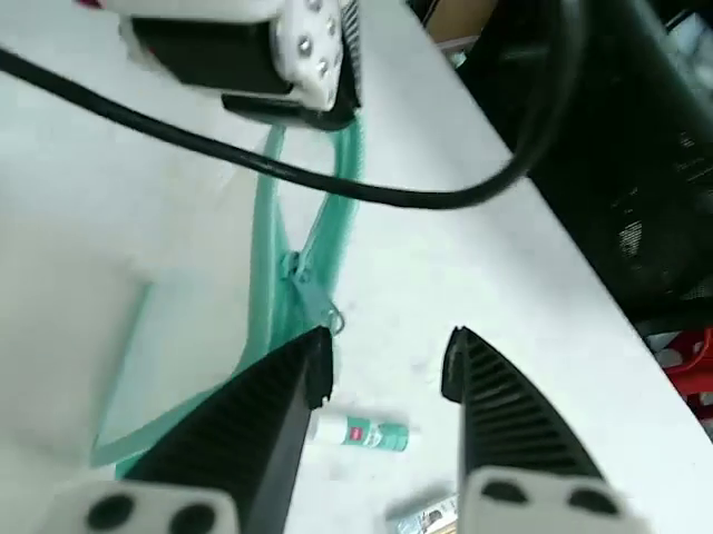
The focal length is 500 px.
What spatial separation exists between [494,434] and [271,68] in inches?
3.99

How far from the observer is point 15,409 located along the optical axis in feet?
0.921

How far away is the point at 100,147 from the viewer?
35.3 cm

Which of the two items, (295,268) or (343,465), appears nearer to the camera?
(295,268)

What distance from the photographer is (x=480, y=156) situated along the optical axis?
0.511 m

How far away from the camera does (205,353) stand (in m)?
0.333

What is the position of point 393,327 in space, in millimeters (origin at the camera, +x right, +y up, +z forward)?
(21, -48, 401)

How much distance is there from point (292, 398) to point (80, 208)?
293 millimetres

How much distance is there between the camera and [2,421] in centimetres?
27.6

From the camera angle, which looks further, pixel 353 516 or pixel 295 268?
pixel 353 516

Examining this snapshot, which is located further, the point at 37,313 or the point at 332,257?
the point at 37,313

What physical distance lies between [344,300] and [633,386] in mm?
305

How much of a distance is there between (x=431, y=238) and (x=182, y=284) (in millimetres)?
215

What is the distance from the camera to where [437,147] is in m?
0.491

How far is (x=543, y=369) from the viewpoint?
17.67 inches

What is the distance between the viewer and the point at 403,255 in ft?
1.407

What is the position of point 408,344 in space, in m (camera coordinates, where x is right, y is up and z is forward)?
(0.033, -0.062, 0.401)
